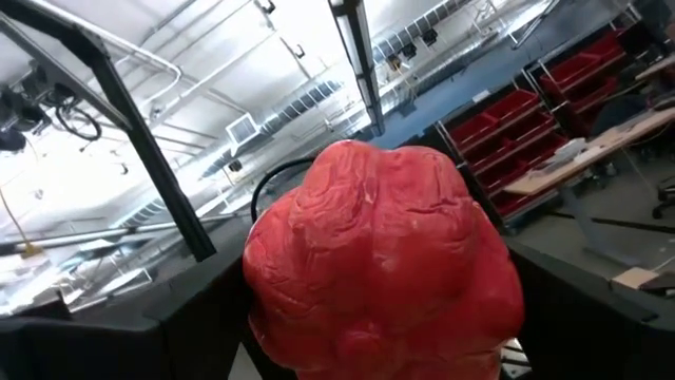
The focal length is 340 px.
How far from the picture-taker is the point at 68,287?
4.439 m

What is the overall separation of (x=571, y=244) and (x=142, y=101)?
408.6 cm

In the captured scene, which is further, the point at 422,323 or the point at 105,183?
the point at 105,183

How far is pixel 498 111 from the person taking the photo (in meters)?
4.257

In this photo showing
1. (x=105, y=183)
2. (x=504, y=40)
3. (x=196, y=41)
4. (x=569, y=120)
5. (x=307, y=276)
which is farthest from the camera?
(x=504, y=40)

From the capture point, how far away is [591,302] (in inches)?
2.61

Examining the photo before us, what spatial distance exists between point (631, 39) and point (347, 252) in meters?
5.083

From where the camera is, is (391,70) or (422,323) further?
(391,70)

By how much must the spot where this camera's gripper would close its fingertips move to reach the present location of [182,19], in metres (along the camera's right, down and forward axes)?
(-1.171, -1.305, 2.413)

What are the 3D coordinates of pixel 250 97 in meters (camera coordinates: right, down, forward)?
(-1.006, -1.077, 3.883)

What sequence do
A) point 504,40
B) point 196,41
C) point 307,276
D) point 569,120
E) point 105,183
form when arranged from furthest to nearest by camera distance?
1. point 504,40
2. point 569,120
3. point 105,183
4. point 196,41
5. point 307,276

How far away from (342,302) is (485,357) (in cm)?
3.9

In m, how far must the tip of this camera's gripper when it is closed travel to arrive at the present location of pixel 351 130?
5.126

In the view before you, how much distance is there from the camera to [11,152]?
2.351 metres

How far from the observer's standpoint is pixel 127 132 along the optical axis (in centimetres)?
70.0

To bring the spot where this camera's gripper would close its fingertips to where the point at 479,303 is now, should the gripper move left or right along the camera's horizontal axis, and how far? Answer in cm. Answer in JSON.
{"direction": "right", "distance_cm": 2.2}

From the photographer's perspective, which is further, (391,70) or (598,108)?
(391,70)

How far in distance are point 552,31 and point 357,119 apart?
2.884 metres

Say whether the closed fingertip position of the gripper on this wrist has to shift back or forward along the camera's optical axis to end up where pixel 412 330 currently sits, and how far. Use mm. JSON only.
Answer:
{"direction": "back", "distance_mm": 29}

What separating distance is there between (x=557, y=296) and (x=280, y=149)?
16.264 ft

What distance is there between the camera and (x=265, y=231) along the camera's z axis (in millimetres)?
88

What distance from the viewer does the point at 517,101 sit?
419.2cm

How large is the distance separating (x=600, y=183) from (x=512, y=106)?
4.474ft

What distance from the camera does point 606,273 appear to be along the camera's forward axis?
2326 mm

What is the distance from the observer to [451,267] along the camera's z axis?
75 mm

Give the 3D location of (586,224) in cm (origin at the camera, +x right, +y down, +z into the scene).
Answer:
(188.6, 24.4, 257.0)

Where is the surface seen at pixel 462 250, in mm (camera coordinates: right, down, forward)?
(28, 13, 76)
